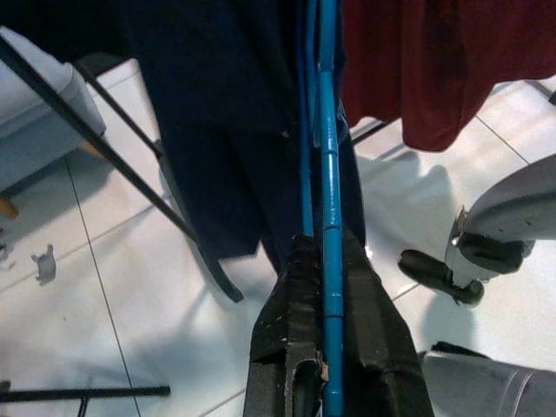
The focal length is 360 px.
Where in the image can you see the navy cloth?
(226,129)

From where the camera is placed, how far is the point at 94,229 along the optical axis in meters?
0.922

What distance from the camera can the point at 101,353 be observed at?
31.97 inches

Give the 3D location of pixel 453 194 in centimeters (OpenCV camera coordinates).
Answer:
(40.6, -2.9, 82.3)

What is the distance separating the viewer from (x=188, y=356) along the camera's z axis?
2.528 feet

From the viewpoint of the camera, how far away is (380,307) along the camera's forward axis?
0.221 ft

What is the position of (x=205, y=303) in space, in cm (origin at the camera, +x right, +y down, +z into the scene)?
(-17.4, 22.4, 80.8)

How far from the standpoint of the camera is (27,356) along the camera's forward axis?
84.2 cm

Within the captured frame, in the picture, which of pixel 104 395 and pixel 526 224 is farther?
pixel 104 395

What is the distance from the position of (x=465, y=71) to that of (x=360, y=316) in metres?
0.500

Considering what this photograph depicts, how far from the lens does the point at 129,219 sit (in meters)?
0.914

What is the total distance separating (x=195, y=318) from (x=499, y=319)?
0.638 m

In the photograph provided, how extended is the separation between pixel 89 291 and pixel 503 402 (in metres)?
0.881

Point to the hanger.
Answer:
(327, 174)

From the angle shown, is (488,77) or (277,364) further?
(488,77)

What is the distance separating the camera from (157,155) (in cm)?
84.3

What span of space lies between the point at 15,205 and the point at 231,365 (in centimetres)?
76.1

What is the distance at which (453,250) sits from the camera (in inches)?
20.17

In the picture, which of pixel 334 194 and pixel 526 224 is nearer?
pixel 334 194
